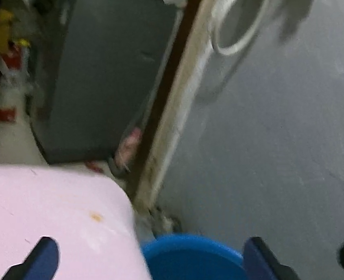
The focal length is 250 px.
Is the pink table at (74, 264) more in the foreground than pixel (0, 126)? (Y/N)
Y
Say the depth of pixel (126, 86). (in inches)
43.8
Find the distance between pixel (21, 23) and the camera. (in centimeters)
119.1
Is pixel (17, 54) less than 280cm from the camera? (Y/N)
Y
